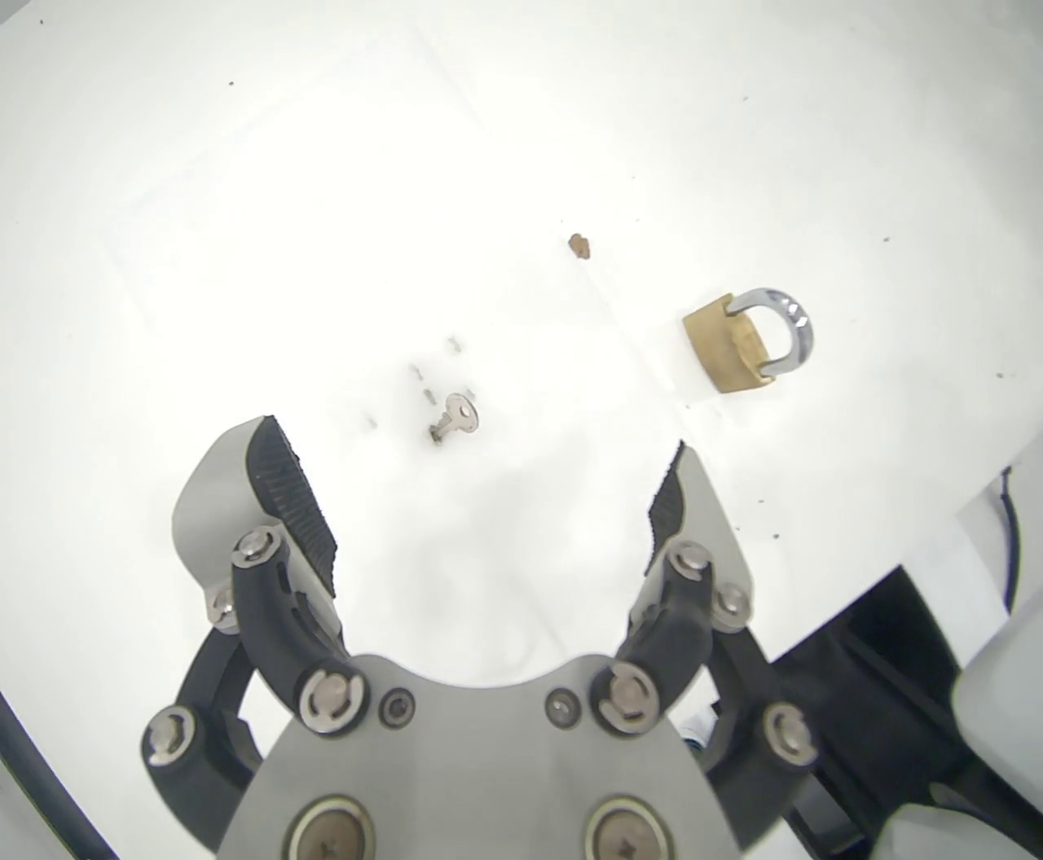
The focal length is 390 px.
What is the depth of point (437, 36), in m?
0.20
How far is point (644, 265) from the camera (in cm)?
20.1
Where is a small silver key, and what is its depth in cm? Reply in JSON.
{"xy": [461, 416], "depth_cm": 18.9}
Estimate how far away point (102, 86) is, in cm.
18.9
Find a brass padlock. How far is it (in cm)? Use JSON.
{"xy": [726, 341], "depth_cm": 17.4}
